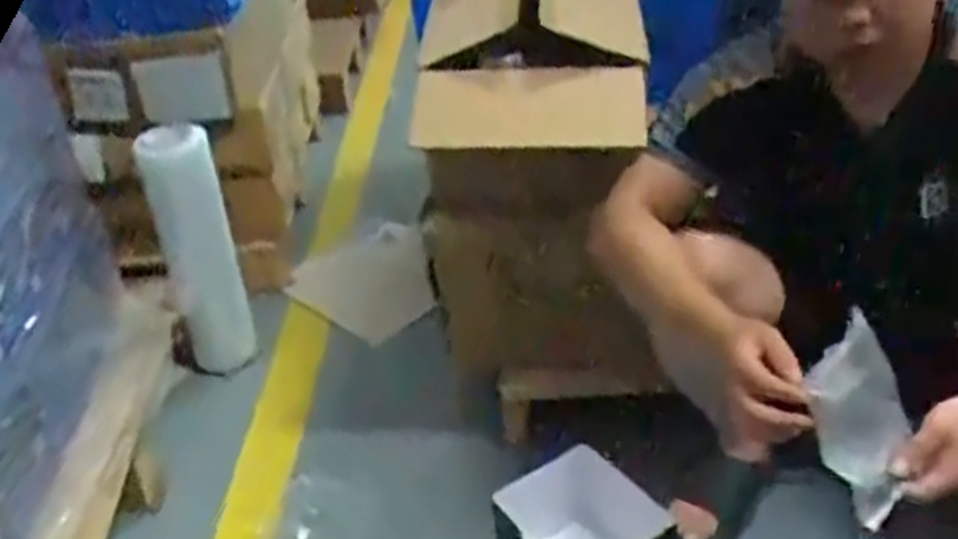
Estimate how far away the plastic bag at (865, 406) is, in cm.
96.1
